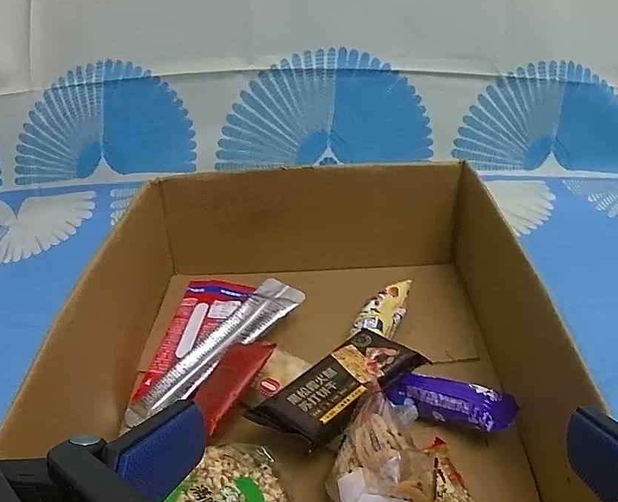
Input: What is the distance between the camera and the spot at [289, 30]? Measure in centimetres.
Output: 65.2 centimetres
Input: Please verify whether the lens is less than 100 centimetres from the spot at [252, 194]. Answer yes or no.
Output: yes
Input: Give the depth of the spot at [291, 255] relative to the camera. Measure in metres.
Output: 0.504 metres
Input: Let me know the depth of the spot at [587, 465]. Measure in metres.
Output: 0.105 metres
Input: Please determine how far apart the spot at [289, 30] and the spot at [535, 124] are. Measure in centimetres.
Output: 34.0 centimetres
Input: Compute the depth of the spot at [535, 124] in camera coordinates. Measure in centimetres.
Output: 67.7 centimetres
